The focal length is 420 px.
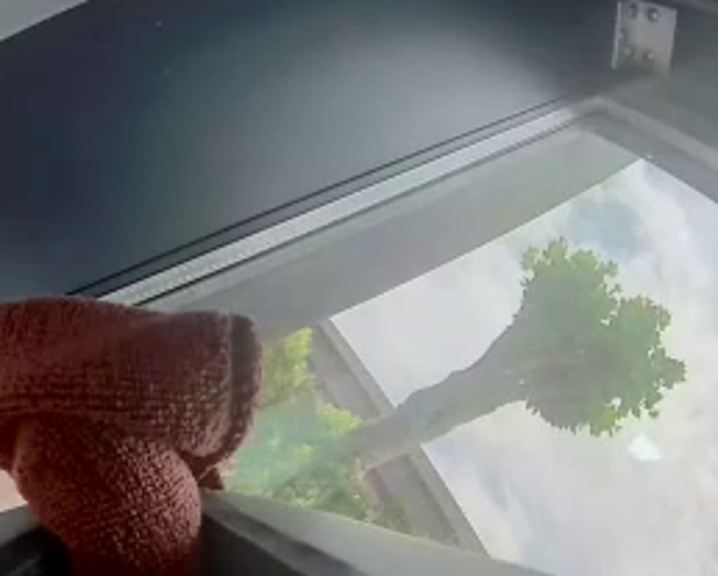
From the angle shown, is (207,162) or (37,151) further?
(207,162)

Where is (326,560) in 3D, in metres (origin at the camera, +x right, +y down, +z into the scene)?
(-0.002, 0.048, 0.071)

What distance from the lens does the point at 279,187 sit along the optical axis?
19.5cm

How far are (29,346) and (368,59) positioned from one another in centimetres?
17.8

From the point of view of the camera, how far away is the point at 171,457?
2.90 inches

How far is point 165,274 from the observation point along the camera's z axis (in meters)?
0.185

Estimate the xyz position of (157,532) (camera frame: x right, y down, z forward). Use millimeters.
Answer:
(-35, 49, 69)

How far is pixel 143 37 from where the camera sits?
0.129 metres

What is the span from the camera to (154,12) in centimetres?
12.7

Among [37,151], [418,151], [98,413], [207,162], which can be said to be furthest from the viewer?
[418,151]

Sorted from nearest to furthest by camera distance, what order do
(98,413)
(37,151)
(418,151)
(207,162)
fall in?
1. (98,413)
2. (37,151)
3. (207,162)
4. (418,151)

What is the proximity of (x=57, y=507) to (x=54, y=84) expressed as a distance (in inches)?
5.72

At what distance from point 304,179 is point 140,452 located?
156 mm

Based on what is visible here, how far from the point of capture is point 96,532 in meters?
0.061

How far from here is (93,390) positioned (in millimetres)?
67

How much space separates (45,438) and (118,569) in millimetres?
30

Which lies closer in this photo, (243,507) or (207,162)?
(243,507)

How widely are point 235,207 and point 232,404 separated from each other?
0.123 metres

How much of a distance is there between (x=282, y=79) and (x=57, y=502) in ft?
0.553

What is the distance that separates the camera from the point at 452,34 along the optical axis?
0.659 feet

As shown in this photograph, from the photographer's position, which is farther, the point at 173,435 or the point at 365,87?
the point at 365,87

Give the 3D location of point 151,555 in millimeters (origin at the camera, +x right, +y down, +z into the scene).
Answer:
(-35, 53, 68)

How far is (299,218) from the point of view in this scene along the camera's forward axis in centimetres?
21.0
